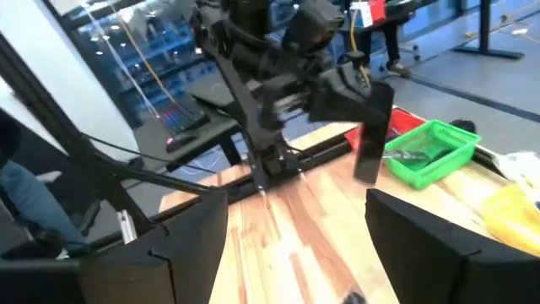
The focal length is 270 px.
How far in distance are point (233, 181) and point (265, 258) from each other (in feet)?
0.933

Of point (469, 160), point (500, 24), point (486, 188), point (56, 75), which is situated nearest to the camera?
point (486, 188)

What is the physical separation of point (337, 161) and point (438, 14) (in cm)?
424.5

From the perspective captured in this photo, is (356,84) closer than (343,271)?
Yes

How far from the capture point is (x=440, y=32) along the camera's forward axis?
372.4 centimetres

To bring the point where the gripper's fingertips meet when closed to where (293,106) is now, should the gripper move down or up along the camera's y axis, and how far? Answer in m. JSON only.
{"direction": "up", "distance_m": 0.067}

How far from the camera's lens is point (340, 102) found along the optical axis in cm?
27.8

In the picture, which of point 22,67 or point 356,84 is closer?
point 356,84

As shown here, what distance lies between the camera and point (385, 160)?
1.863 feet

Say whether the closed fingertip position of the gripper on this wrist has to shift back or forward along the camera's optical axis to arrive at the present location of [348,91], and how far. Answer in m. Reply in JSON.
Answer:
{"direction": "forward", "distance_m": 0.170}

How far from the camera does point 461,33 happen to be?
135.61 inches

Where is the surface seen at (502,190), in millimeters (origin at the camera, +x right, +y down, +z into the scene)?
(333, 56, 395)

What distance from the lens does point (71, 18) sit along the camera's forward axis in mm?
3010

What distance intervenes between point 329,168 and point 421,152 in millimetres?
208

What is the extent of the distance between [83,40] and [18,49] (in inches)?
23.37

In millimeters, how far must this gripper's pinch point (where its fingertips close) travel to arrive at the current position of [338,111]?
193

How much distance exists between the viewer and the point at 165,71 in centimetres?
356.0

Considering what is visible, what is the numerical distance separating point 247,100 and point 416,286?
1.844ft

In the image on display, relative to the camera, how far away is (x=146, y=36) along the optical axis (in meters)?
3.348

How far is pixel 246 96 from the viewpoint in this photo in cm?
60.5

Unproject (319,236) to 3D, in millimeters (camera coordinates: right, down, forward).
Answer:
(84, 160, 515)

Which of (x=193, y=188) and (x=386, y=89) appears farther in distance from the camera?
(x=193, y=188)

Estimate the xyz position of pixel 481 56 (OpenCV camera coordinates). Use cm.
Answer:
(215.1, -100.1, 281.3)

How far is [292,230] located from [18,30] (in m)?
3.715

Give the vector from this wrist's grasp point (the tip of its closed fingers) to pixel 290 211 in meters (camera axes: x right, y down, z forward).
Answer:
(0.024, 0.112, 0.492)

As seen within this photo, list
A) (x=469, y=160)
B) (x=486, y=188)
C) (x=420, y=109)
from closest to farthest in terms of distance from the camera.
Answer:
1. (x=486, y=188)
2. (x=469, y=160)
3. (x=420, y=109)

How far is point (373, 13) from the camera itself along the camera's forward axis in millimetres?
2121
